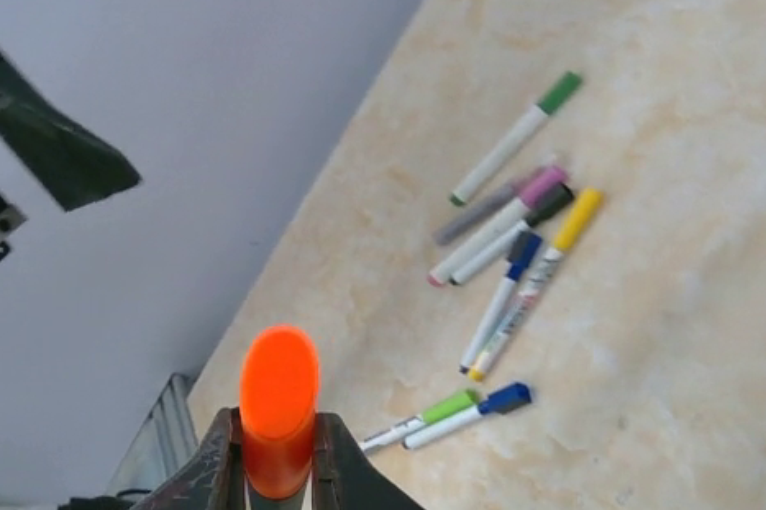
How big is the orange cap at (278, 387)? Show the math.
Actual size ≈ 3.7 cm
Edge pixels: (268, 497), (285, 325)
Apparent size = √((285 - 268)² + (497 - 325)²) = 173 px
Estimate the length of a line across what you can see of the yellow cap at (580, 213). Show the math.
Actual size ≈ 4.1 cm
Edge pixels: (560, 249), (595, 189)
Apparent size = √((595 - 560)² + (249 - 189)²) = 69 px
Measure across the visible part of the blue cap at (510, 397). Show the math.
Actual size ≈ 3.3 cm
Edge pixels: (480, 410), (529, 390)
Apparent size = √((529 - 480)² + (410 - 390)²) = 53 px
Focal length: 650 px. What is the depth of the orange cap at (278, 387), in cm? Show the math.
Distance from the camera = focal length · actual size / apparent size = 650 · 3.7 / 173 = 13.9 cm
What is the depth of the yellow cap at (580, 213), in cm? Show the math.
Distance from the camera = focal length · actual size / apparent size = 650 · 4.1 / 69 = 38.6 cm
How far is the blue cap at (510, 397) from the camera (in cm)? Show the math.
Distance from the camera = focal length · actual size / apparent size = 650 · 3.3 / 53 = 40.5 cm
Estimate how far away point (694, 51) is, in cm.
37.8
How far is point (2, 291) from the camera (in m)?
0.753
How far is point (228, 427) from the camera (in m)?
0.127
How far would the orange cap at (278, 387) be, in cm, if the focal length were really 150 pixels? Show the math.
Distance from the camera = focal length · actual size / apparent size = 150 · 3.7 / 173 = 3.2 cm
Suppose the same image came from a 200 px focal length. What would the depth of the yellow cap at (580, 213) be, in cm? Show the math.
Distance from the camera = focal length · actual size / apparent size = 200 · 4.1 / 69 = 11.9 cm
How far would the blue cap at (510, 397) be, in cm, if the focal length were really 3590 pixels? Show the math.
Distance from the camera = focal length · actual size / apparent size = 3590 · 3.3 / 53 = 223.5 cm
